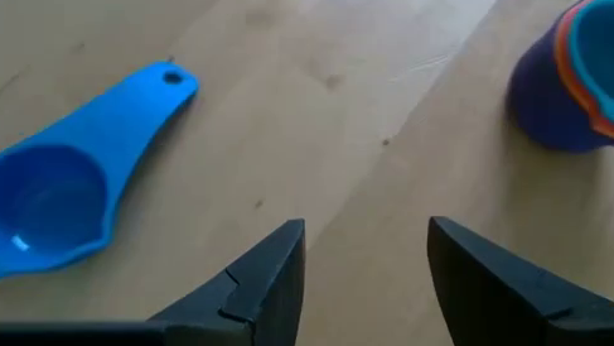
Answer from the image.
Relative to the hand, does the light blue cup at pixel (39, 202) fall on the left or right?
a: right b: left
b
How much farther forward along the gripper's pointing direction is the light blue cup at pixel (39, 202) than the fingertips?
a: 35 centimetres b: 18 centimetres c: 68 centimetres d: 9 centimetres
d
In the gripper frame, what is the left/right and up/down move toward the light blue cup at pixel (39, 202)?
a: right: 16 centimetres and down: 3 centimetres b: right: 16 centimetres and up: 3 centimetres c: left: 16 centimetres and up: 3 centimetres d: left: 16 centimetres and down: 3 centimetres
d
